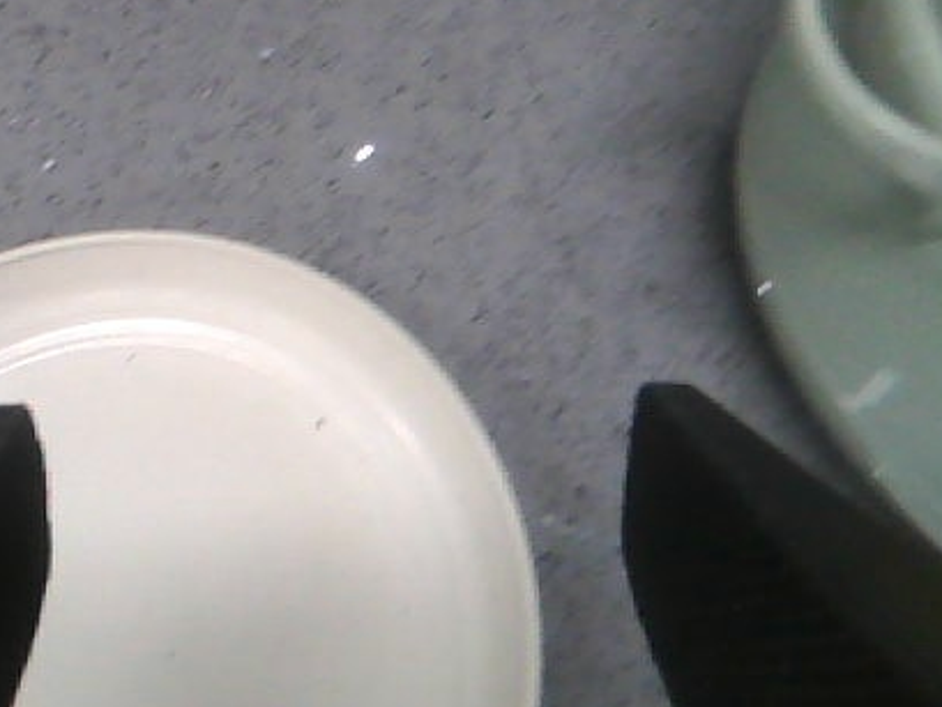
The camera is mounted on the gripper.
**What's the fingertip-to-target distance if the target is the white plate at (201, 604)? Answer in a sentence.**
Measured at the fingertips, my distance to the white plate at (201, 604) is 182 mm.

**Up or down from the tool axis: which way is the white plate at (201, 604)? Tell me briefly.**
It's down in the gripper's frame.

